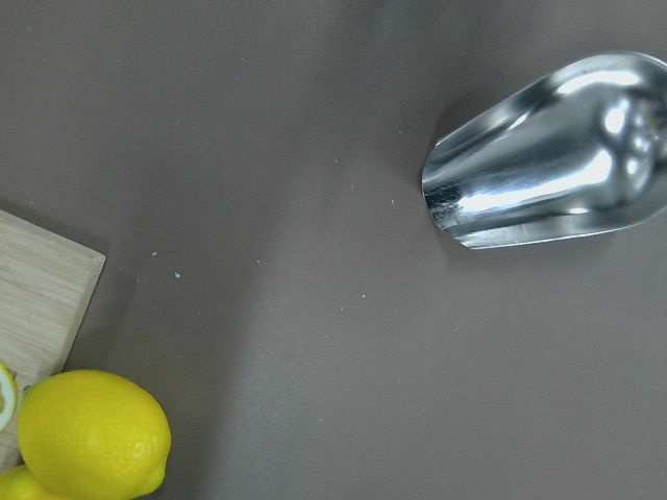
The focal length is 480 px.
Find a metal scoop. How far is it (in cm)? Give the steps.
Position in the image: (552, 177)
Endpoints: (537, 80), (558, 240)
Apparent size = √((558 − 537)² + (240 − 80)²) = 161 px
Actual size ≈ 9.2 cm
Distance = focal length × actual size ÷ apparent size = 480 × 9.2 ÷ 161 = 27.4 cm
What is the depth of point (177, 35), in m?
0.291
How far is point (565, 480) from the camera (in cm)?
32.5
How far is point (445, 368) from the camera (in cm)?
31.5
